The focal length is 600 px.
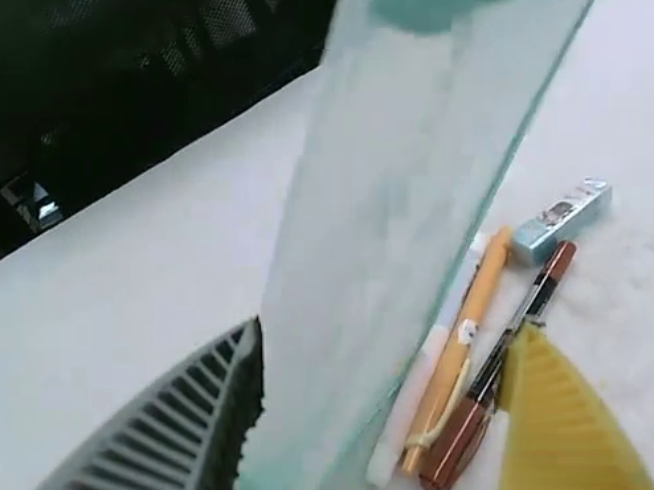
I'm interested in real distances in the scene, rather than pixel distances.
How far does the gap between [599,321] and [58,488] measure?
26.3 centimetres

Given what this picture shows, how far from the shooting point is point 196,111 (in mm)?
615

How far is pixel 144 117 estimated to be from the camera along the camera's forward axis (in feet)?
1.972

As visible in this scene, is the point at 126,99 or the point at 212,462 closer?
the point at 212,462

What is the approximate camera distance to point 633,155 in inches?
13.73

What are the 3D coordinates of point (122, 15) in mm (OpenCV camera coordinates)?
(-176, -198, 510)

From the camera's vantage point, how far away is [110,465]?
84 millimetres

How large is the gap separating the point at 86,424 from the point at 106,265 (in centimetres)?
15.3

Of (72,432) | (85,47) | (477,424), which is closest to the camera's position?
(477,424)

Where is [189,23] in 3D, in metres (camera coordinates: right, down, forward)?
(-0.127, -0.205, 0.550)

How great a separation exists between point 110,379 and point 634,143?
1.156ft

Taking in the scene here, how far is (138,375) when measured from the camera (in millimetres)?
379

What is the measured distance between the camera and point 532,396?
0.112m

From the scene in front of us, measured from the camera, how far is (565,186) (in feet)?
1.156

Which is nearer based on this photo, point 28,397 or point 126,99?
point 28,397

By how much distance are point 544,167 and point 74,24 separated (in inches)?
15.53

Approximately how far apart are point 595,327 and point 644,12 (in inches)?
10.80

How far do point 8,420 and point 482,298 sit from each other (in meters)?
0.320

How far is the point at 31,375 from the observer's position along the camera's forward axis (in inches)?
16.57

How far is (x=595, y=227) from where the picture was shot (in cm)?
32.3

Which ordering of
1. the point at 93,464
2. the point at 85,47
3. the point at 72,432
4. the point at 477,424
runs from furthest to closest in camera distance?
the point at 85,47 > the point at 72,432 > the point at 477,424 > the point at 93,464

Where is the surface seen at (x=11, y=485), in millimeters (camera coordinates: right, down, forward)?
(-190, 145, 354)
